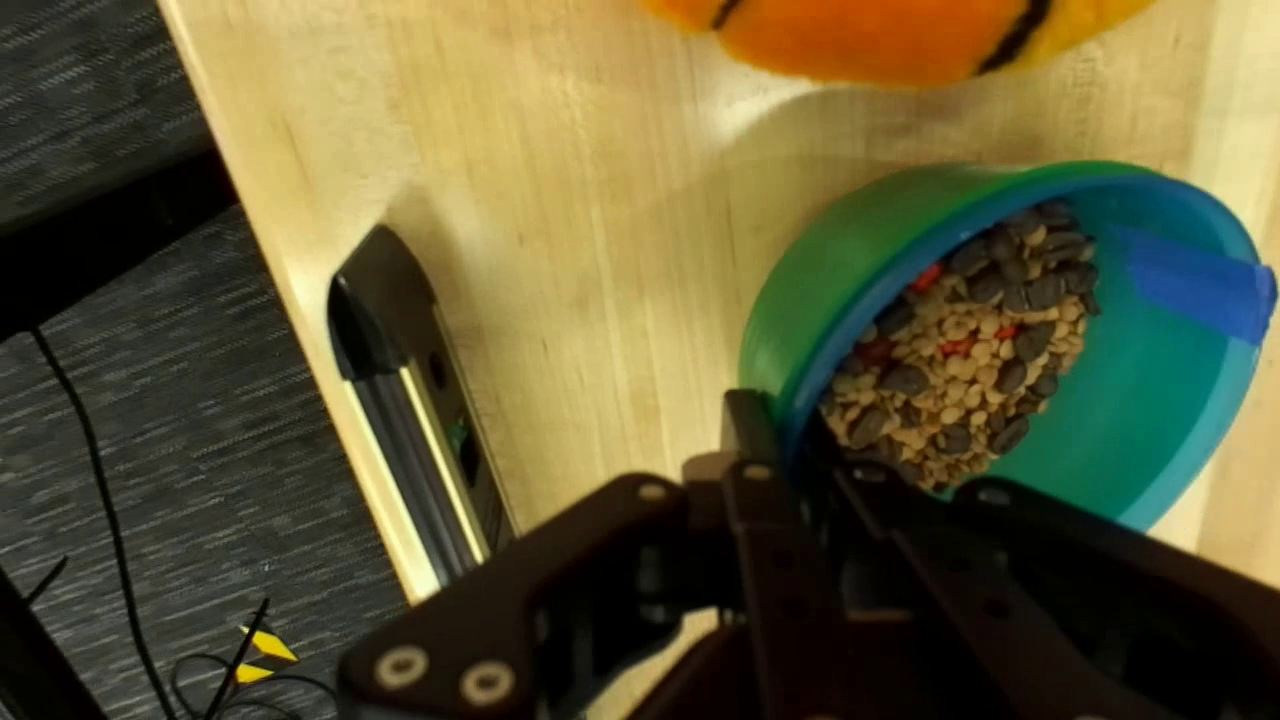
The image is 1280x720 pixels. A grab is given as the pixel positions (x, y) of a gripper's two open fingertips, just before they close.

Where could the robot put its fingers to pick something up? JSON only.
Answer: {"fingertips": [[340, 410], [515, 364]]}

